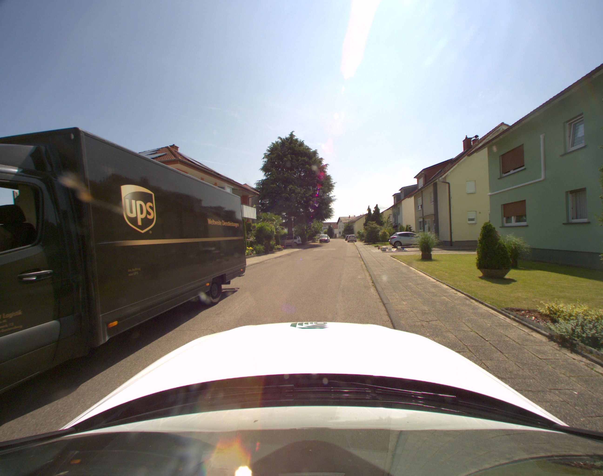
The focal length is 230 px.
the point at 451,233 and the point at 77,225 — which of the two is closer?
the point at 77,225

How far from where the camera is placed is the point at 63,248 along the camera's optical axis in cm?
234

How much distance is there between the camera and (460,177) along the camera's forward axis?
2018cm

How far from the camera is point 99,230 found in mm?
2515

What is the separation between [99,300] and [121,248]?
0.65m

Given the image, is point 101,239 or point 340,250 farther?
point 340,250

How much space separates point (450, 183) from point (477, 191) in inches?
92.9

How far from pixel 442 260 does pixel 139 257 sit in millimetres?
11914

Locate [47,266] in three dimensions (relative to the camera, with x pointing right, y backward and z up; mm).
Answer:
(-2497, -2179, -285)

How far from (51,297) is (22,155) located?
6.36 ft

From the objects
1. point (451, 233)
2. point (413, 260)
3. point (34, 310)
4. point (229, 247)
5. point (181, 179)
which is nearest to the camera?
point (34, 310)

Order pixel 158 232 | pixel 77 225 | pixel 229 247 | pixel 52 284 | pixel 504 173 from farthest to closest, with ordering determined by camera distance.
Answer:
1. pixel 504 173
2. pixel 229 247
3. pixel 158 232
4. pixel 77 225
5. pixel 52 284

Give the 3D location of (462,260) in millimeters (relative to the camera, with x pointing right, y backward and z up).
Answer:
(7545, -10851, -1121)

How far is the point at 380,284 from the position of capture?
6.84 meters

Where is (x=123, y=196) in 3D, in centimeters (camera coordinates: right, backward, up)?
(-240, -297, 53)

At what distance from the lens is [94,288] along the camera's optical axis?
8.47ft

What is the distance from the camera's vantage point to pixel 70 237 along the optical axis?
2468 millimetres

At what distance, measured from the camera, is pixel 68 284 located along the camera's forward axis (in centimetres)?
236

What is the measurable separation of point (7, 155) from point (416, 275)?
29.7ft

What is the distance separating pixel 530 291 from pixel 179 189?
7.79 m

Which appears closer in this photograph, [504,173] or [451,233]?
[504,173]

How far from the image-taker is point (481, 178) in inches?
781

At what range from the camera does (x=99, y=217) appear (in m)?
2.77
